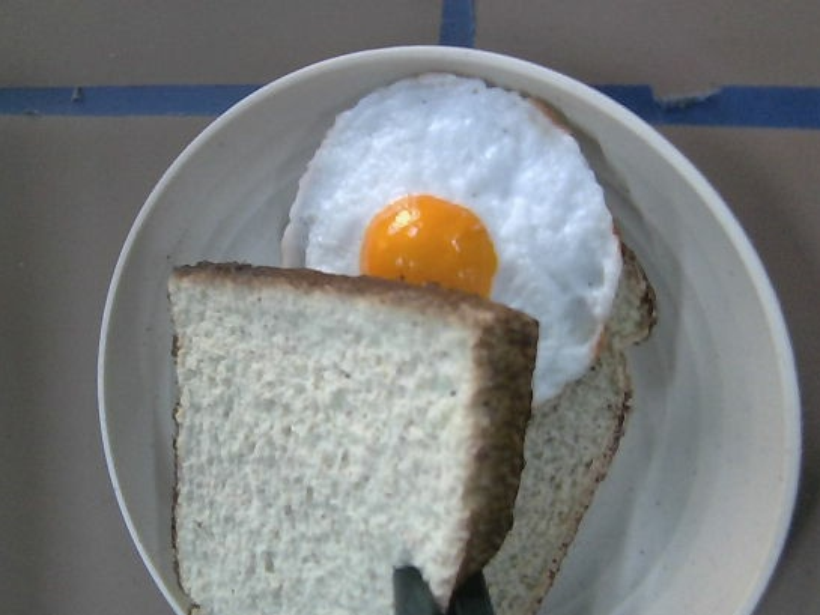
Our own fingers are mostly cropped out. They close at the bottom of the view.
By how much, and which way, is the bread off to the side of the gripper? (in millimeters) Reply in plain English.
The lateral offset of the bread from the gripper fingertips is 24 millimetres left.
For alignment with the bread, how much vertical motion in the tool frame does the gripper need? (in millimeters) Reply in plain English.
Seen from the wrist camera, the bread sits off the gripper axis vertically, at 27 millimetres up.
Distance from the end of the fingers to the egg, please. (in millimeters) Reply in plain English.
Straight-line range from the fingertips to the egg: 88 millimetres.
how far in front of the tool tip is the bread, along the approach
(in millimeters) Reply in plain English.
For the fingertips to be even with the bread, the arm must advance 13 millimetres.
